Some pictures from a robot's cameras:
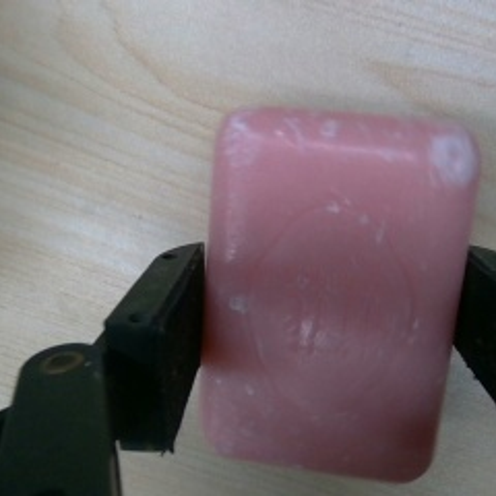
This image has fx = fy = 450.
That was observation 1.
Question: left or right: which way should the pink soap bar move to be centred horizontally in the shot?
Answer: left

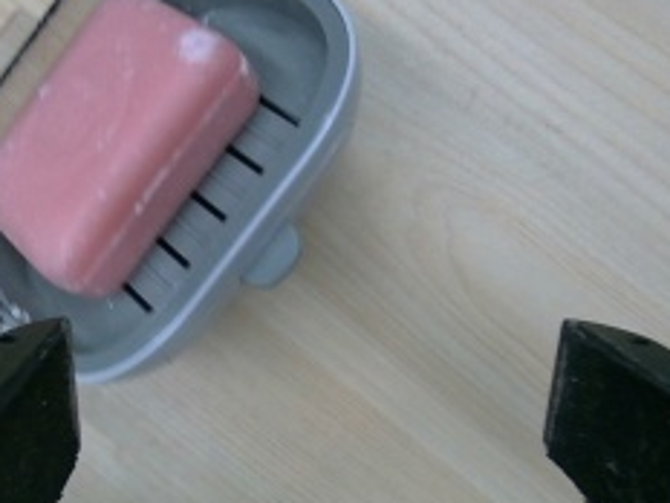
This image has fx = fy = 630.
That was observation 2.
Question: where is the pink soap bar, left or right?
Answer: left

